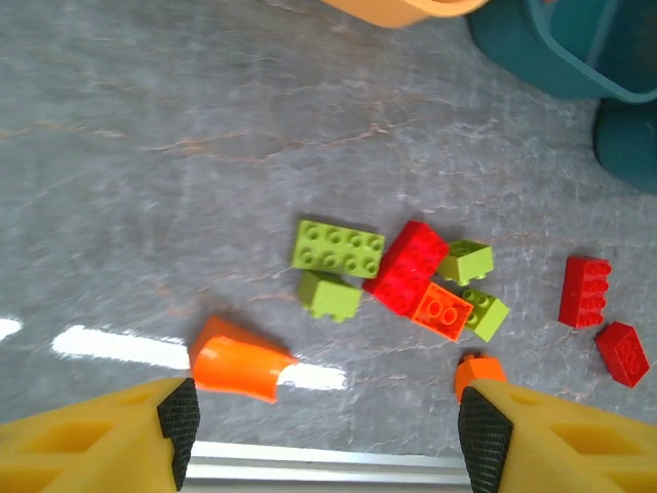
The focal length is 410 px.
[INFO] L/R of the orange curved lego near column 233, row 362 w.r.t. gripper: Left
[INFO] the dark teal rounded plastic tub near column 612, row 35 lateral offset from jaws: Right: 9.2 inches
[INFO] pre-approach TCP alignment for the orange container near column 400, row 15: Right: 1.6 inches and up: 3.6 inches
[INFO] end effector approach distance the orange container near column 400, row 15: 7.8 inches
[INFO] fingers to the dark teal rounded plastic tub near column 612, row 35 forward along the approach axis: 12.2 inches
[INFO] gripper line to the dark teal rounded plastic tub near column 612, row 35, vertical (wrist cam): Up: 3.4 inches
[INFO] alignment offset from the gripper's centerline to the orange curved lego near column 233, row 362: Left: 2.3 inches and down: 3.8 inches
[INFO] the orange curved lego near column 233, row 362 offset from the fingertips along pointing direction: 4.7 inches
